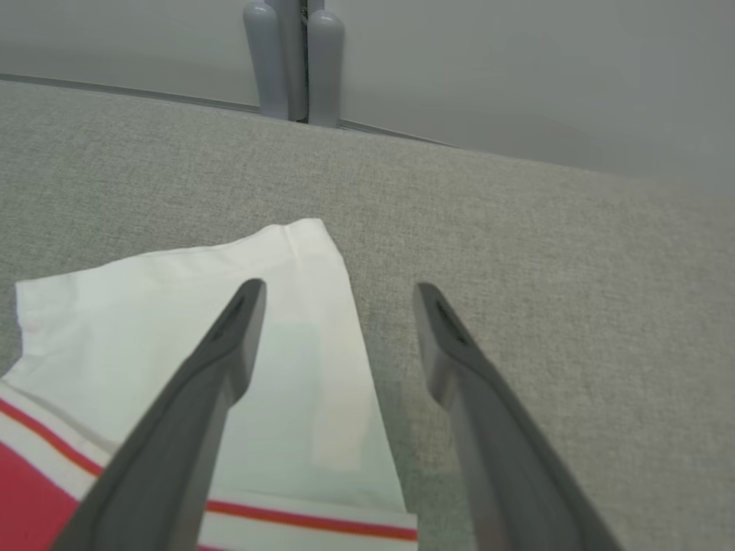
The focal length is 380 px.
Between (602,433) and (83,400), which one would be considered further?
(602,433)

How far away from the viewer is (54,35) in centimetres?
42.4

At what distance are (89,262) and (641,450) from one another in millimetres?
237

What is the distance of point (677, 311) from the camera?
177mm

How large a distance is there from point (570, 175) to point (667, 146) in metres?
0.389

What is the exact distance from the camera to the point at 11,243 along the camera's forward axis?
5.86 inches

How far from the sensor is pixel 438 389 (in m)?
0.088

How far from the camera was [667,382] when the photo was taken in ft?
0.533

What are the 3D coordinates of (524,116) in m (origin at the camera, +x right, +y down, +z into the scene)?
(0.194, -0.198, 0.472)

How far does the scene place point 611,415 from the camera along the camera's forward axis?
154 mm

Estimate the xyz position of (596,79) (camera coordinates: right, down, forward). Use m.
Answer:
(0.245, -0.211, 0.407)

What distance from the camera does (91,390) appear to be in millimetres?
130

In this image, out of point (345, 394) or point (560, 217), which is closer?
point (345, 394)

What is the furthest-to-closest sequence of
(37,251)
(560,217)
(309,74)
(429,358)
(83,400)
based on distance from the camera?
(309,74), (560,217), (37,251), (83,400), (429,358)

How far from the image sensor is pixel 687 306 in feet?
0.586

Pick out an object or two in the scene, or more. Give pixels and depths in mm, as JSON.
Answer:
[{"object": "post", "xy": [292, 61], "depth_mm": 448}]

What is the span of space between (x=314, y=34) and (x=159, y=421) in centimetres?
45.2

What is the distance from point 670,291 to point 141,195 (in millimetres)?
252
